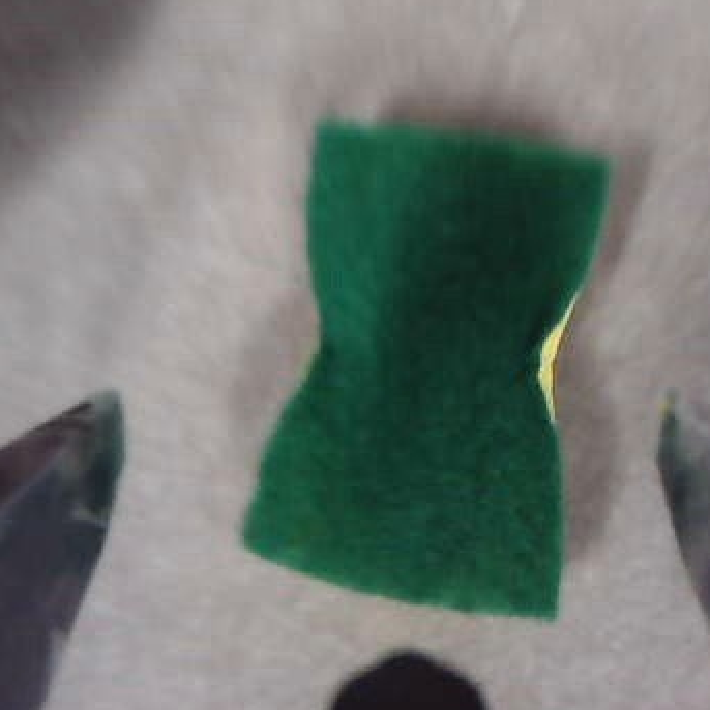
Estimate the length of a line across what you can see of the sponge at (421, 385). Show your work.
True span: about 9.9 cm
Edges: (397, 599), (452, 130)
Span in the image = sqrt((452 - 397)^2 + (599 - 130)^2) = 472 px
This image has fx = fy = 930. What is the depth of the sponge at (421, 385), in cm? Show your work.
Distance from the camera = focal length * true span / span in the image = 930 * 9.9 / 472 = 19.5 cm
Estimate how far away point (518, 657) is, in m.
0.218
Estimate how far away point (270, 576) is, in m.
0.228
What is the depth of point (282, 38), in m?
0.252
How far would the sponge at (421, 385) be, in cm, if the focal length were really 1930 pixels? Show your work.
Distance from the camera = focal length * true span / span in the image = 1930 * 9.9 / 472 = 40.5 cm
